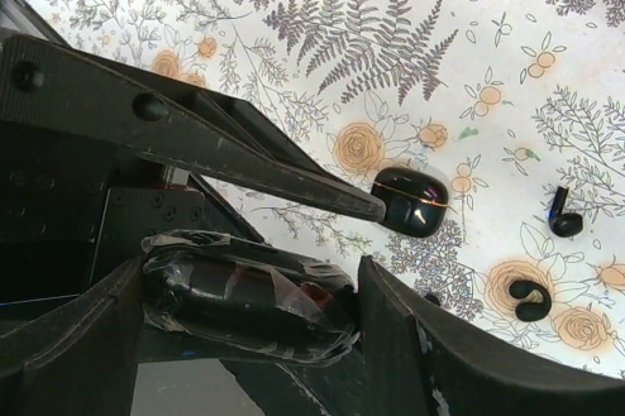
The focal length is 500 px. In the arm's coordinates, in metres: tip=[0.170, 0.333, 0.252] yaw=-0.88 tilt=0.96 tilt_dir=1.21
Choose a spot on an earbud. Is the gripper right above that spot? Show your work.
Earbud: pixel (567, 224)
Going straight down, the gripper lands at: (255, 271)
Gap right in the image ≈ 0.065 m
Gap up in the image ≈ -0.003 m
Image right, in the arm's axes = (cos(yaw), sin(yaw)) = (cos(-0.88), sin(-0.88)) = (0.637, -0.771)
Image up, in the arm's axes = (-sin(yaw), cos(yaw)) = (0.771, 0.637)
Move = gap right · image right + gap up · image up = 0.065 · (0.637, -0.771) + (-0.003) · (0.771, 0.637) = (0.039, -0.052) m
New position = tip + move = (0.170, 0.333) + (0.039, -0.052) = (0.209, 0.281) m
Distance to move = √(0.039² + (-0.052)²) = 0.065 m
Lined up (within 0.02 m)? 0.065 ≥ 0.02, so no
